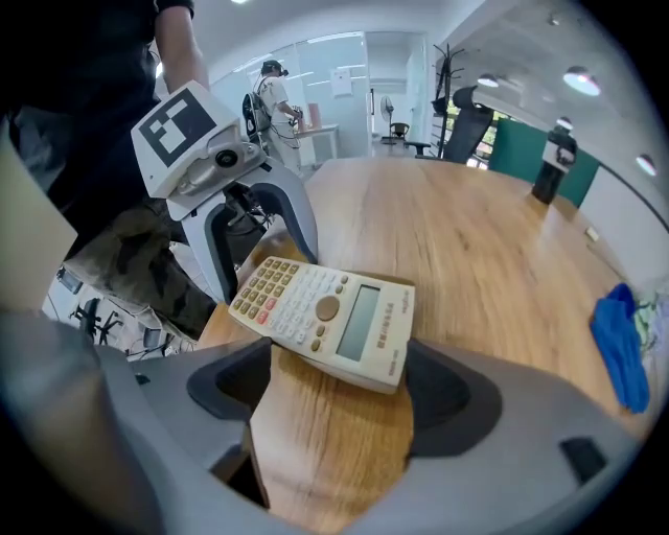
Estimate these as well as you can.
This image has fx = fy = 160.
The calculator at <329, 319> is how far from the camera? Use a full sentence.
The camera sees the calculator at <329, 319> at a depth of 4.2 inches.
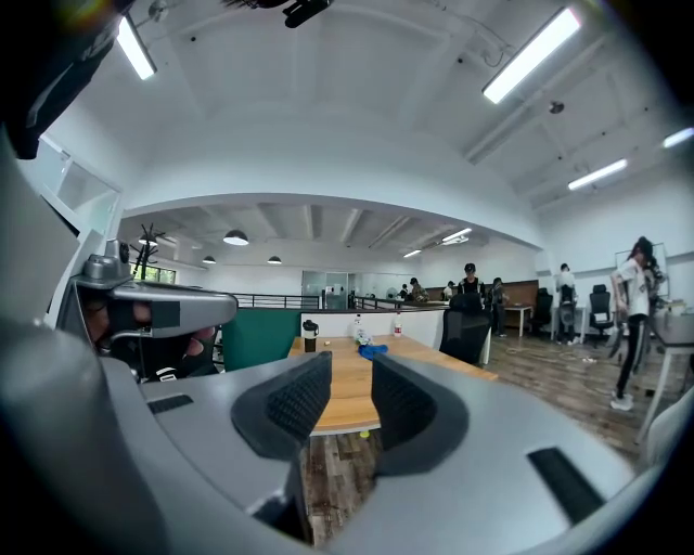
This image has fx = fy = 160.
The table at <345, 402> is how far from the camera? Use a full sentence.
The camera sees the table at <345, 402> at a depth of 20.0 inches.
